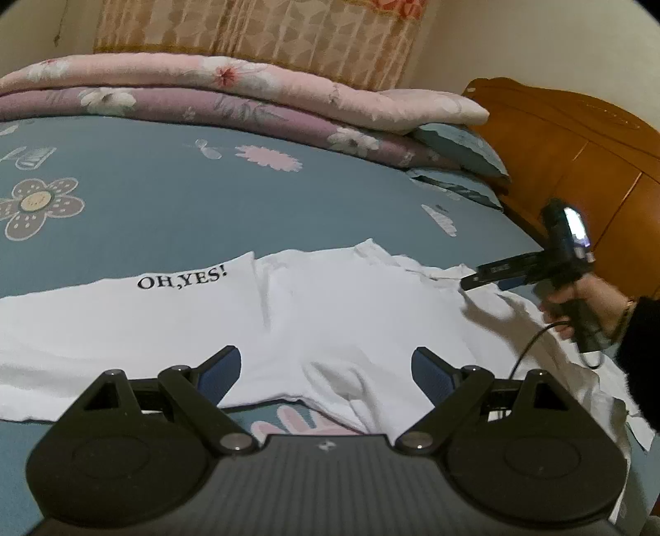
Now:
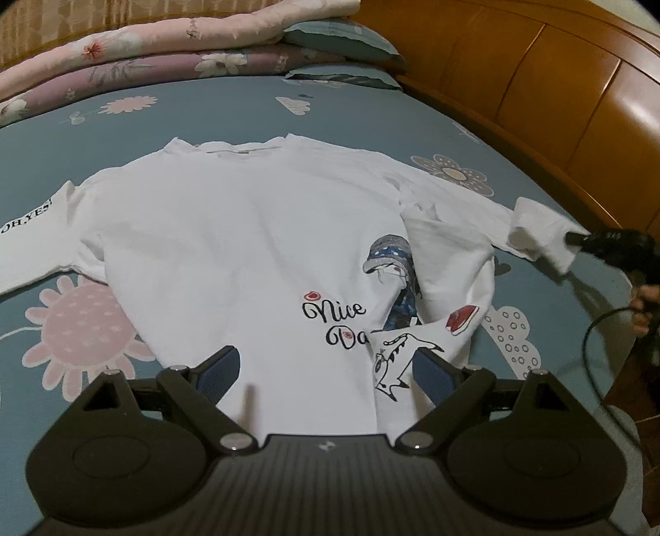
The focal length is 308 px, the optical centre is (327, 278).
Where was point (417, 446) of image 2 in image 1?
on the gripper
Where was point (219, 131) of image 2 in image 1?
[396, 238]
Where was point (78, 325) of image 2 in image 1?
hidden
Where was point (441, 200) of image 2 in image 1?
[572, 353]
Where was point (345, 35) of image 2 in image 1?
[470, 147]
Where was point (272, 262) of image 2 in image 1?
hidden
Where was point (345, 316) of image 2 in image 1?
hidden
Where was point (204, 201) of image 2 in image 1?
[433, 338]
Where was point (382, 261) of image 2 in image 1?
hidden
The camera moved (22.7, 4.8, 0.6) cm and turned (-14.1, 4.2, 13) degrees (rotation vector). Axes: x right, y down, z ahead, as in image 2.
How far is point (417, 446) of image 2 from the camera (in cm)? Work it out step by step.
Match in image 1: it moves with the camera, so can't triangulate
Estimated depth ≈ 5.7 cm
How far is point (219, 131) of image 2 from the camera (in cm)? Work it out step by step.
Match in image 1: (396, 238)
Lens distortion: too large to triangulate
Estimated depth ≈ 45.3 cm
